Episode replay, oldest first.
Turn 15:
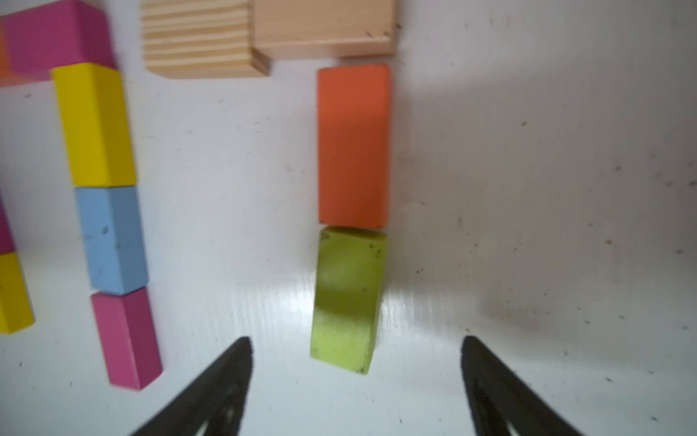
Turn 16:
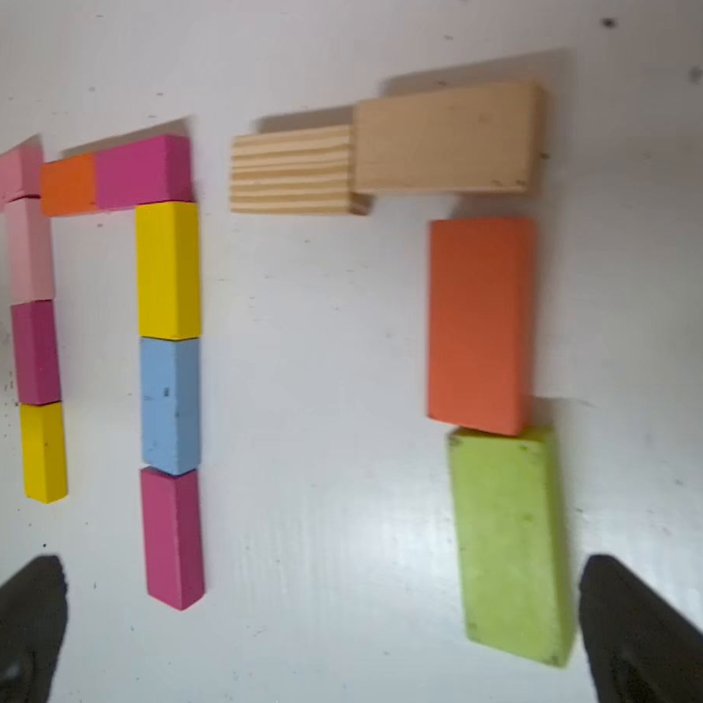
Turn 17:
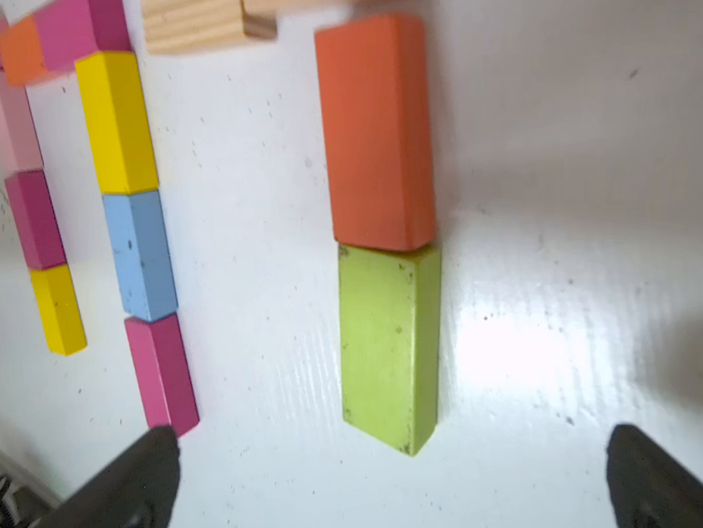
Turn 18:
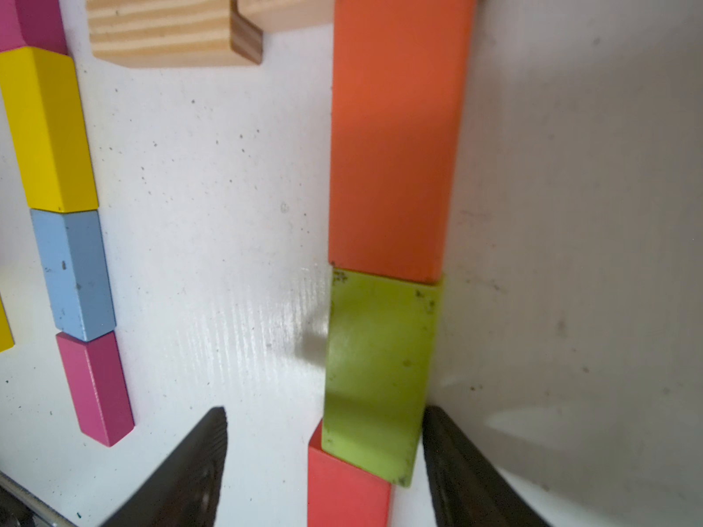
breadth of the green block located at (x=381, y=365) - 2.9 centimeters
